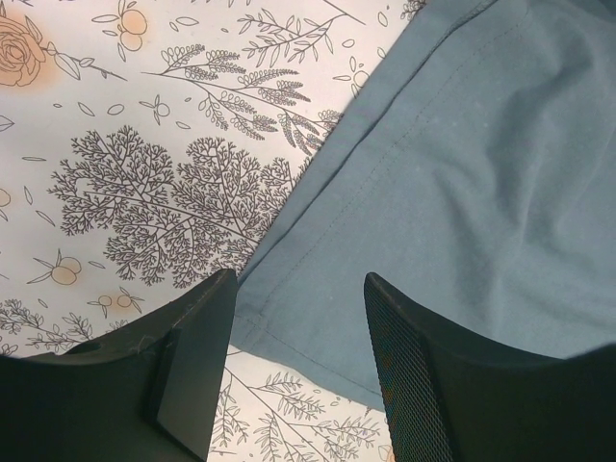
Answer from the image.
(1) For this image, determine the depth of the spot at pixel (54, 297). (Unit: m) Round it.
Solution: Estimated at 0.18m.
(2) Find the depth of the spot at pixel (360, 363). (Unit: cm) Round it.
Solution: Somewhere near 24cm.
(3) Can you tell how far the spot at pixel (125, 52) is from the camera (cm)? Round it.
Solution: 16cm or so.
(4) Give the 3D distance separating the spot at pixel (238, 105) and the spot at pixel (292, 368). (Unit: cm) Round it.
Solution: I get 15cm.
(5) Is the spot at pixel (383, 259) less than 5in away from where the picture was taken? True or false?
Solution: False
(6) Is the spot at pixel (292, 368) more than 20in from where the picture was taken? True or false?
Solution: False
